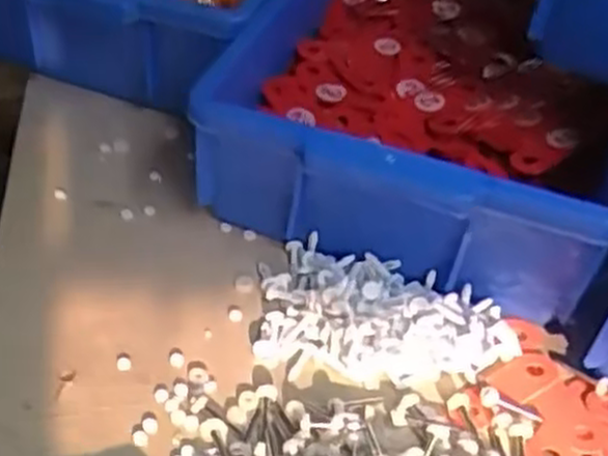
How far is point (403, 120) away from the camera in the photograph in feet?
1.812

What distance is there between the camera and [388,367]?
45.7 centimetres

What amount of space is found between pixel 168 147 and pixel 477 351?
0.815 ft

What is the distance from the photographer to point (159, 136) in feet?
1.884

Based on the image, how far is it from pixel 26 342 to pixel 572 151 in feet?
1.151

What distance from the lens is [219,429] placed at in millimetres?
419

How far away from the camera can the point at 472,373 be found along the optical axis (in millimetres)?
465

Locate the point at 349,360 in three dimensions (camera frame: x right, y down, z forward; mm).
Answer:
(24, 74, 458)

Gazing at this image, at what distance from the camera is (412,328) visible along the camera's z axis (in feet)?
1.522

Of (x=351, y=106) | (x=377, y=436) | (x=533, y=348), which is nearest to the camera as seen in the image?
(x=377, y=436)

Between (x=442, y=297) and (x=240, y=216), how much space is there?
0.426ft

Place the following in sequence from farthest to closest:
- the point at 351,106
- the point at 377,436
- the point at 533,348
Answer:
the point at 351,106 → the point at 533,348 → the point at 377,436

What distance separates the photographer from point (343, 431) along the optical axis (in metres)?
0.422

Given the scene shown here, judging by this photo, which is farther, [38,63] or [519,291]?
[38,63]

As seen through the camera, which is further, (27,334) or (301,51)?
(301,51)

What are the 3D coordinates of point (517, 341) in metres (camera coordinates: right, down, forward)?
(0.118, 0.065, 0.484)

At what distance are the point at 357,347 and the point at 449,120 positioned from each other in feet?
0.575

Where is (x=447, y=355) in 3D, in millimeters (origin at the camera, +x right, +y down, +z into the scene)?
(77, 71, 462)

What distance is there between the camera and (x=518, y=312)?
49.7 centimetres

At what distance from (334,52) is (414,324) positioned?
225 mm

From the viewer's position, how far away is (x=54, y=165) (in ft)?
1.813

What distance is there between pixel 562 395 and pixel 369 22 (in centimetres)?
30.0

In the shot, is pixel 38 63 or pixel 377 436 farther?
pixel 38 63
